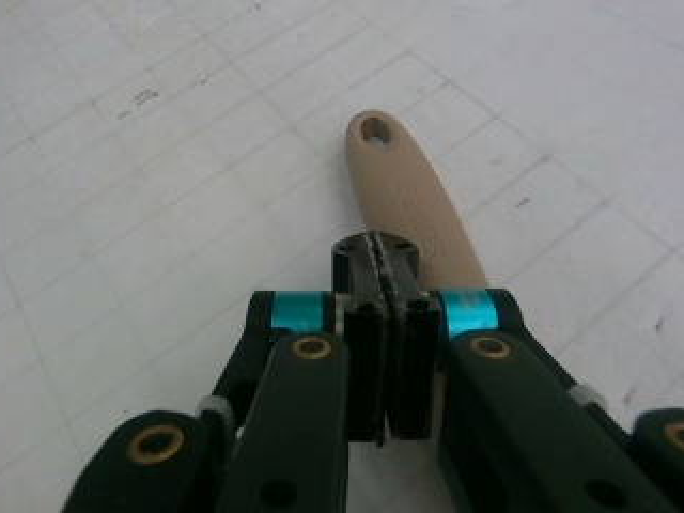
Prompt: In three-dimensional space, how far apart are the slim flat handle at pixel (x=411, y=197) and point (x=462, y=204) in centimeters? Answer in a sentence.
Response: The slim flat handle at pixel (x=411, y=197) and point (x=462, y=204) are 3.1 cm apart.

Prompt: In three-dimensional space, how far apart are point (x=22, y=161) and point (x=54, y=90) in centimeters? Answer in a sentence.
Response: Point (x=22, y=161) and point (x=54, y=90) are 3.2 cm apart.

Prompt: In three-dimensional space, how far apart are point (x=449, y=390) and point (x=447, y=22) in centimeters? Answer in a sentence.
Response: Point (x=449, y=390) and point (x=447, y=22) are 13.7 cm apart.

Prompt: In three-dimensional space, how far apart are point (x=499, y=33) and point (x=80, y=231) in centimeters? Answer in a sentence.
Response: Point (x=499, y=33) and point (x=80, y=231) are 14.8 cm apart.

